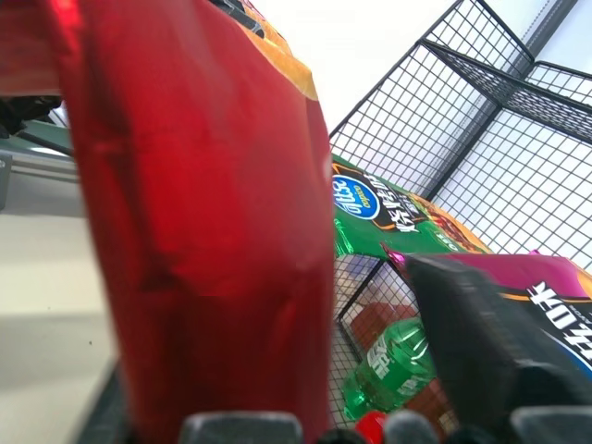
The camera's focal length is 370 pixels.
Operator: How far is point [32, 277] from me, looking through this camera, in inches?
Robot: 13.2 inches
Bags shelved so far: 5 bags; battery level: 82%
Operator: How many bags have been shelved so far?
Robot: So far, 5 bags have been shelved.
Operator: Which one is more distant from the lens: point [204, 94] or point [72, 326]?
Robot: point [72, 326]
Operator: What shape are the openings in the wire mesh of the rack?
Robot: Small squares
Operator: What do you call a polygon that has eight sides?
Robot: A polygon with eight sides is called an octagon.
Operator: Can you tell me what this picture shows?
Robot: A shiny red bag is seen close up in front of a black wire rack holding other colorful snack bags and a green bottle.
Operator: What's the distance to the bag @ [204, 232] from the camera position, in inches?
Robot: 2.1 inches
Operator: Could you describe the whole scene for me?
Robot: A glossy red bag, blurry and very close to the camera, fills much of the left and middle of the view. Behind it is a tilted view of a black wire mesh rack holding a green bag, a magenta bag and a green plastic bottle. Pale surfaces fill the left side, and dark, out-of-focus gripper parts show along the bottom edge.
